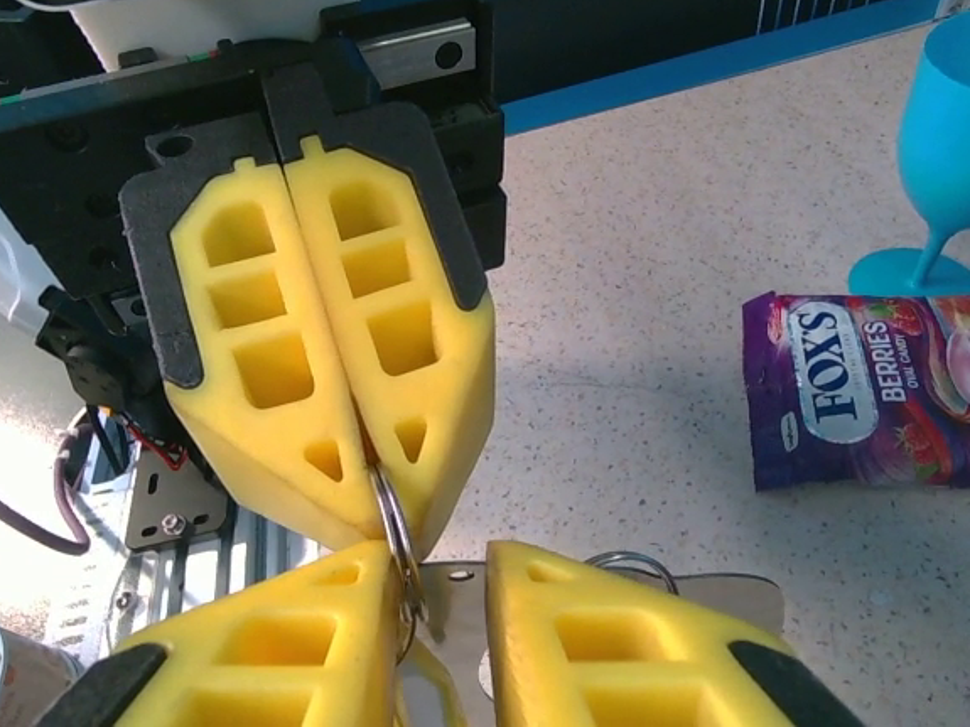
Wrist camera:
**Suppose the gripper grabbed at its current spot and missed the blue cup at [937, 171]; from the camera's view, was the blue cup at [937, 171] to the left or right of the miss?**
Right

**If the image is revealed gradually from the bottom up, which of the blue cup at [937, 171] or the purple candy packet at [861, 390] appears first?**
The purple candy packet

